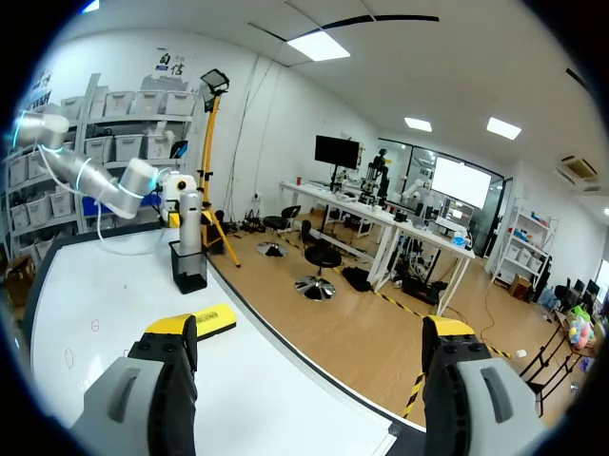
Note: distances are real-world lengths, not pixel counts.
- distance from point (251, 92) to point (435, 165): 2.55 m
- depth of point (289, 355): 0.30 m
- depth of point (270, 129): 2.75 m
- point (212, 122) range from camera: 1.50 m
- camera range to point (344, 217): 3.88 m
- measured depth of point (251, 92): 2.27 m
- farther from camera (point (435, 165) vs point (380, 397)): Point (435, 165)
